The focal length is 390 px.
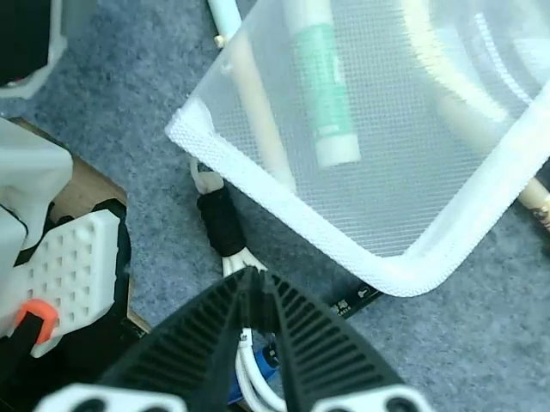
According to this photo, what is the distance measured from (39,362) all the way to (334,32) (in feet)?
0.724

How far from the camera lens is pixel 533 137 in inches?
6.68

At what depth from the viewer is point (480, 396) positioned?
19.0 cm

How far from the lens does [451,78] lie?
0.174 metres

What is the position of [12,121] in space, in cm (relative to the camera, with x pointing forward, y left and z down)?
(20.3, 14.3, -4.5)

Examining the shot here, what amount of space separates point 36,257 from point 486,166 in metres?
0.217

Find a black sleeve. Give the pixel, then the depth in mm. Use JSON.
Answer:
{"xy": [221, 222], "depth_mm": 186}

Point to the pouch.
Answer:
[284, 210]

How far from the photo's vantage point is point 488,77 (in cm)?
17.2

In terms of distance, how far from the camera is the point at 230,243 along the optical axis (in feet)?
0.616

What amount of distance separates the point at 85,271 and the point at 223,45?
5.01 inches

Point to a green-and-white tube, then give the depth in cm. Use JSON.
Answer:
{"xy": [322, 94], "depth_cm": 18.2}

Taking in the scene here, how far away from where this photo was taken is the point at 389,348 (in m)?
0.194

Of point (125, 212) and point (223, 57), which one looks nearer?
point (223, 57)

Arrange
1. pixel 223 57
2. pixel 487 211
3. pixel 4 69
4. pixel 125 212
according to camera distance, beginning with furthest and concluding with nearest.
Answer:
pixel 125 212
pixel 223 57
pixel 487 211
pixel 4 69

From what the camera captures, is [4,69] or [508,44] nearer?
[4,69]

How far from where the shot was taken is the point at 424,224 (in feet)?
0.603

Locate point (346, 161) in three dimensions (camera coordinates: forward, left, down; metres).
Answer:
(0.185, -0.030, -0.021)

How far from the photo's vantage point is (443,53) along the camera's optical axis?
0.174 m

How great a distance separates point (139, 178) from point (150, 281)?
0.055 m
